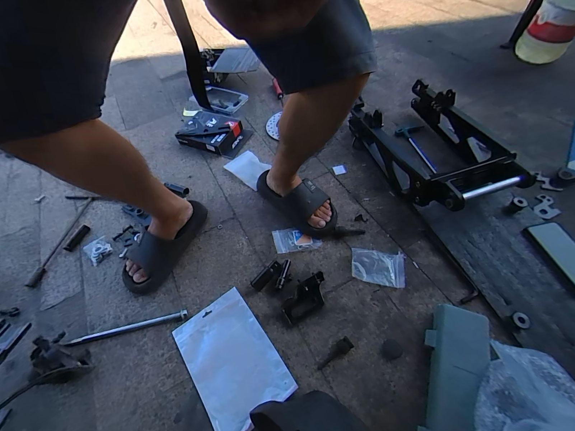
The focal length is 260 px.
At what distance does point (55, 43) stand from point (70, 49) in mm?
15

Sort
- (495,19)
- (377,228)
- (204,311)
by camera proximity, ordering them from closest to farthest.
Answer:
(204,311) → (377,228) → (495,19)

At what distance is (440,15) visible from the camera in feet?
4.05

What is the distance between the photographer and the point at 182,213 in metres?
0.65

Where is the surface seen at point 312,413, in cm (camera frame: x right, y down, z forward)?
(4.2, 33.2, 44.3)

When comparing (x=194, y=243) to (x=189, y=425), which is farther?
(x=194, y=243)

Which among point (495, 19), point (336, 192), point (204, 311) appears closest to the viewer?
point (204, 311)

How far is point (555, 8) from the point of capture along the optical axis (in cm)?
87.1

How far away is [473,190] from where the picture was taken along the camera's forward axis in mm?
658

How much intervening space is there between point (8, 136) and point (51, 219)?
1.918 ft

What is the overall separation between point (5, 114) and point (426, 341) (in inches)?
28.31

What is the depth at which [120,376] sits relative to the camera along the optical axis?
52.2 cm

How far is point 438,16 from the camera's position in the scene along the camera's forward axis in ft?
4.07

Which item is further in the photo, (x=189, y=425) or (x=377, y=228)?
(x=377, y=228)

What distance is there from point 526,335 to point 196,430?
2.052ft

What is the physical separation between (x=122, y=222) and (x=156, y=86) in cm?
67.8

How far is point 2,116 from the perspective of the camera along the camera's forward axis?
1.011 ft

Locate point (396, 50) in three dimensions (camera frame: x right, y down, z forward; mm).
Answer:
(486, -736, 1178)

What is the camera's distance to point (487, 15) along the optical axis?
1.15 metres

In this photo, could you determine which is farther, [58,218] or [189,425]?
[58,218]

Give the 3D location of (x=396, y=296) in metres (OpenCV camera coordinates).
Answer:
(0.233, 0.173, 0.564)

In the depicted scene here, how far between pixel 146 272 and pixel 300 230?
0.38 metres

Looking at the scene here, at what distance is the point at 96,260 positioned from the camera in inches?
26.45
